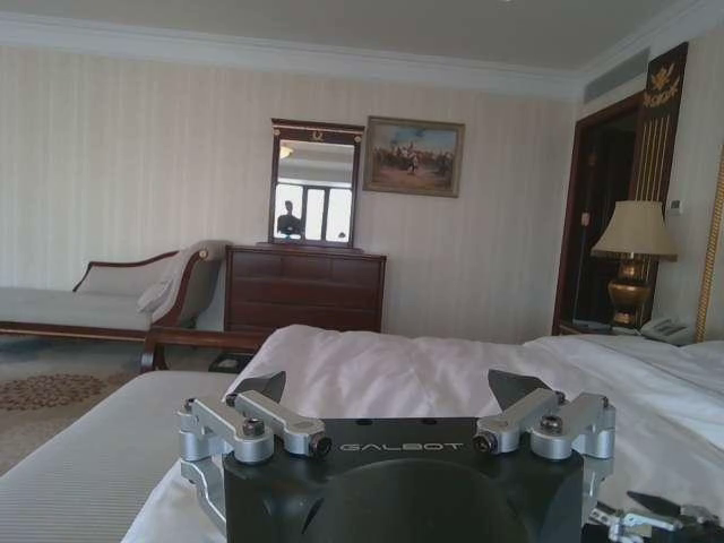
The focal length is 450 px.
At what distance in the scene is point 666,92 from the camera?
266.8 cm

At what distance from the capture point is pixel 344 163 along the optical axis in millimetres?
3626

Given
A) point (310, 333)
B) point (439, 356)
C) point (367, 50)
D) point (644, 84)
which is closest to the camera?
point (439, 356)

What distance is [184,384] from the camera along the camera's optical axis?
1565 mm

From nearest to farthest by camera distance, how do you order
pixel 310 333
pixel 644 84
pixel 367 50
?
pixel 310 333
pixel 644 84
pixel 367 50

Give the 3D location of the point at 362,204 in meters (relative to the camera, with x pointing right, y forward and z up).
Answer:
(-0.012, 3.711, 0.609)

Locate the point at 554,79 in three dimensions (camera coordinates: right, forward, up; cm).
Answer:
(159.4, 370.3, 165.3)

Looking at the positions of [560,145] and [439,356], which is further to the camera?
[560,145]

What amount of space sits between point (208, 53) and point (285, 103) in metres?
0.697

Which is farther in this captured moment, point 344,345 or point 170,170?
point 170,170

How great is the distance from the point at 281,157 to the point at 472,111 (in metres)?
1.622

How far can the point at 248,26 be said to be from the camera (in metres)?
3.258

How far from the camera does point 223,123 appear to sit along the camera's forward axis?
3571 millimetres

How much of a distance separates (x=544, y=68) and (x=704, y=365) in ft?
9.900

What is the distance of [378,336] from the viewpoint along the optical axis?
1.693 m

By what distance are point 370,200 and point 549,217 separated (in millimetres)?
1544

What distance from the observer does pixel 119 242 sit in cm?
360.5

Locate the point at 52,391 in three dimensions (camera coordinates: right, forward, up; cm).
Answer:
(-174.2, 247.7, -64.1)

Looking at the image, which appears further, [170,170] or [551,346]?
[170,170]

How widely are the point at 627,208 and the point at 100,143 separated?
12.415 feet

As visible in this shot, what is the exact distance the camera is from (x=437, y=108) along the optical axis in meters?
3.670

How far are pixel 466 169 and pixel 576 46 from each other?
115.3 centimetres

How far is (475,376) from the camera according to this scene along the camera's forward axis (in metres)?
1.307
